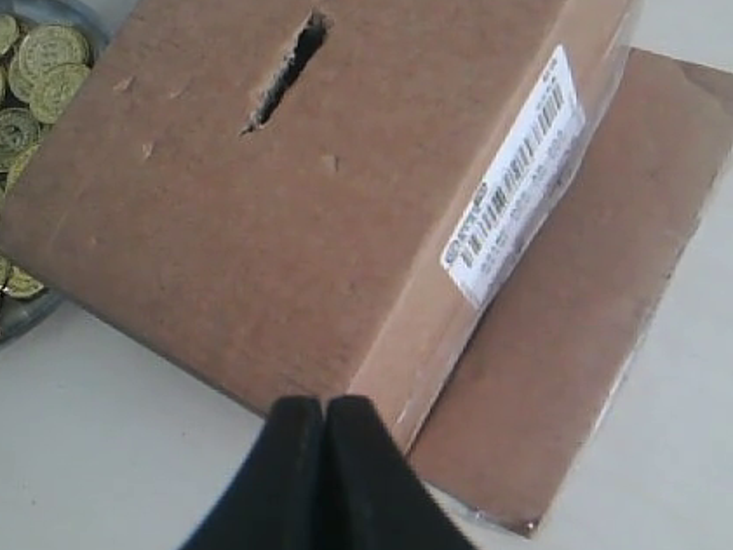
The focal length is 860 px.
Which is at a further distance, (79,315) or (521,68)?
(79,315)

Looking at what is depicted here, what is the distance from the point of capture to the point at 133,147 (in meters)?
0.27

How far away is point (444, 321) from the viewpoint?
26.6 cm

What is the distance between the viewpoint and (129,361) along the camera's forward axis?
368 millimetres

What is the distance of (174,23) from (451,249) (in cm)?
12.0

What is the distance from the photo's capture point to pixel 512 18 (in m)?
0.25

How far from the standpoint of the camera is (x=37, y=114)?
0.40m

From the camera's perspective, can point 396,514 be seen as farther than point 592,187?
No

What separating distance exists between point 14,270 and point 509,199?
23.6 centimetres

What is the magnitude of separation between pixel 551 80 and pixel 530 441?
0.428 ft

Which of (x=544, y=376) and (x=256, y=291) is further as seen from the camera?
(x=544, y=376)

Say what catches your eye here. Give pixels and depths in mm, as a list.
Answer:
- white barcode label [514, 178]: 266 mm

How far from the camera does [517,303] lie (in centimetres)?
33.3

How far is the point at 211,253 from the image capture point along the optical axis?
0.820 feet

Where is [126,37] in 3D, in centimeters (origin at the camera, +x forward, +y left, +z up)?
(28.2, 8.1, 8.0)

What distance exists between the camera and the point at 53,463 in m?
0.36

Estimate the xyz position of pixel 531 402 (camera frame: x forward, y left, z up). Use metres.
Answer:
(0.320, -0.060, -0.046)

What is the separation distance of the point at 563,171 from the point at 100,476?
0.22m
